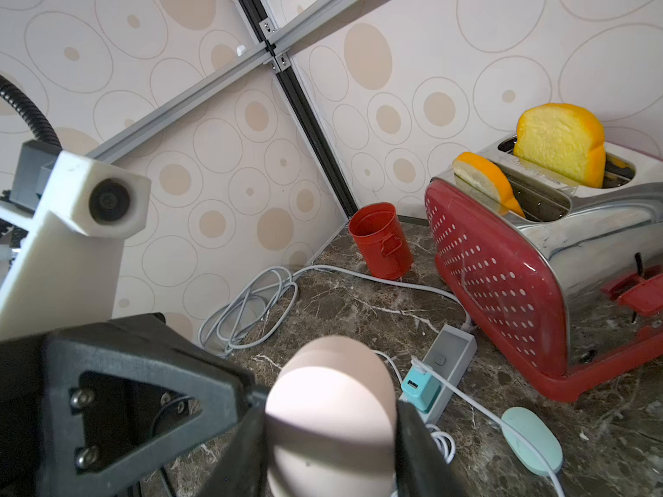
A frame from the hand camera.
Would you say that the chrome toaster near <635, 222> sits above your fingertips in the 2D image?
Yep.
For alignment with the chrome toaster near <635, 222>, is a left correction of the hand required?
Nope.
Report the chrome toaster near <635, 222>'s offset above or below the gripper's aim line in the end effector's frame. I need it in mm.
Up by 5 millimeters.
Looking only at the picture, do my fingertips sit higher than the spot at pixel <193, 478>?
Yep.
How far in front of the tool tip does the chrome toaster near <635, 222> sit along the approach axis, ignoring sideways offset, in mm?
163 millimeters.
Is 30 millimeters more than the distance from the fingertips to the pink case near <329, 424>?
Yep.
